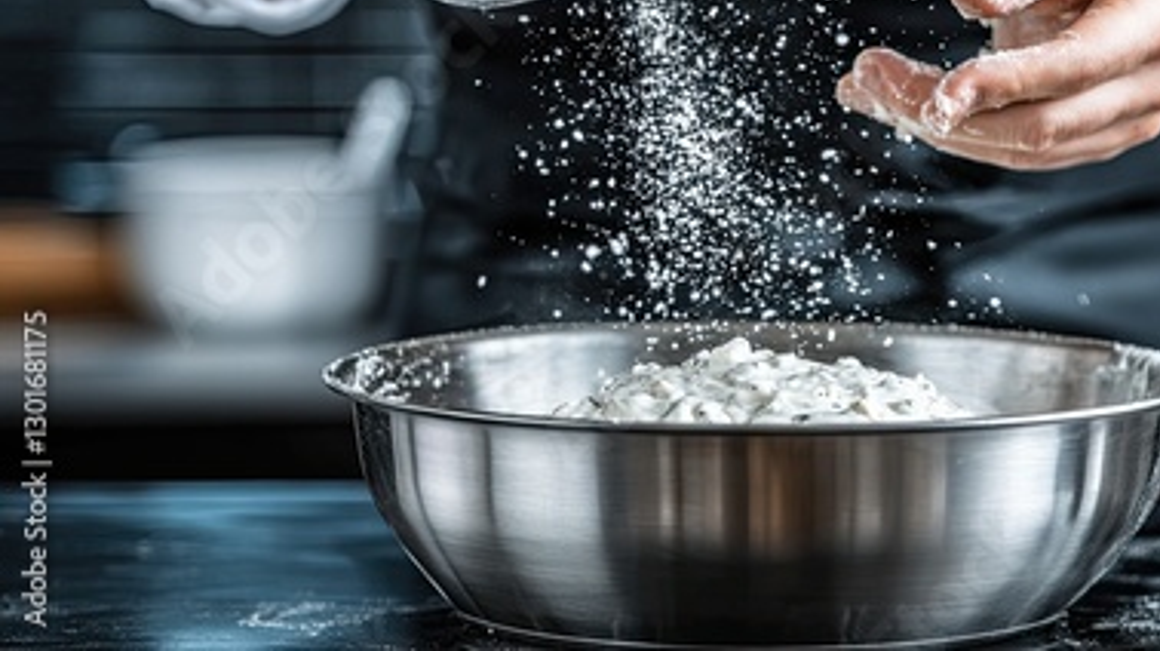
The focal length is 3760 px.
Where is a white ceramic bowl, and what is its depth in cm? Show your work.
Pixel: (250, 234)
Endpoints: (124, 216), (382, 253)
Apparent size = √((382 − 124)² + (253 − 216)²) = 261 px
True size ≈ 17.0 cm
Depth = focal length × true size ÷ apparent size = 3760 × 17.0 ÷ 261 = 244.9 cm
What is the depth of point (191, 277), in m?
2.413
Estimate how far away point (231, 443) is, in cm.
238.7
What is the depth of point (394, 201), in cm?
261.3
